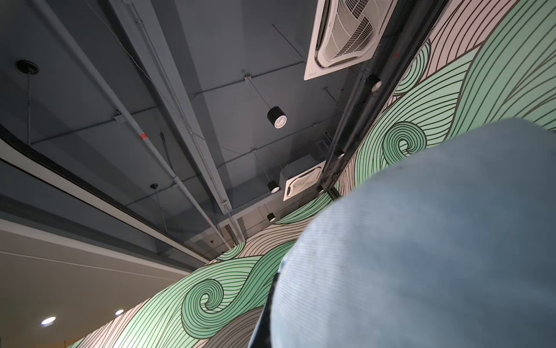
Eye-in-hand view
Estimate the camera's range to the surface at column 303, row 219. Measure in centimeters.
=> 76.7cm
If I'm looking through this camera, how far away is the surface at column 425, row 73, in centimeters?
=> 40.9cm
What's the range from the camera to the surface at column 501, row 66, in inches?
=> 11.9in
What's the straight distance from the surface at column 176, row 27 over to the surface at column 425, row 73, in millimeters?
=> 1524mm
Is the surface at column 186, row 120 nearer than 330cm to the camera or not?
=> Yep
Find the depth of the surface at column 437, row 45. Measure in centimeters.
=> 38.4cm
